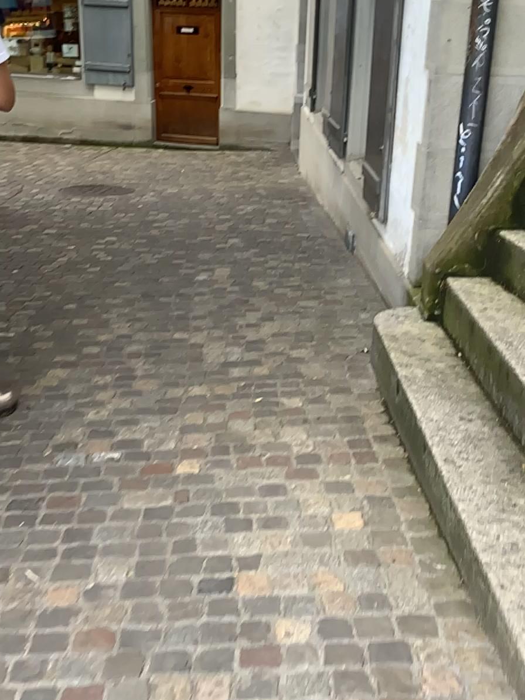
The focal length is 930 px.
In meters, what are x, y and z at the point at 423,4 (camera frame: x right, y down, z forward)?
(0.73, -1.56, 4.17)

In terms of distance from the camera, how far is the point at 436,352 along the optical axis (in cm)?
361

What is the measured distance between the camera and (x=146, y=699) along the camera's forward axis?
2.02 meters

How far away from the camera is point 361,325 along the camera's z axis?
14.9 feet

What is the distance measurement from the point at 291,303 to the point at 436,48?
1.51m

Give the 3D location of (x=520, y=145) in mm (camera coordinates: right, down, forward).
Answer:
(1053, -836, 3775)

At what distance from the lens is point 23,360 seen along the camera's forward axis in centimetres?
422

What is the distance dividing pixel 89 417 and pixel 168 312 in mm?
1402

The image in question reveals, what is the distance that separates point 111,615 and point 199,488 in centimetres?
71

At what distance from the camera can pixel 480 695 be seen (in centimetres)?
200

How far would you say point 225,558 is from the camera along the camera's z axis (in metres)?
2.57

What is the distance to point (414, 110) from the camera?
4.28 m

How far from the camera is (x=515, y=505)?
253 centimetres

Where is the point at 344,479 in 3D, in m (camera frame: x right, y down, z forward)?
(0.26, 0.41, 2.99)

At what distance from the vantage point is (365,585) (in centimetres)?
242
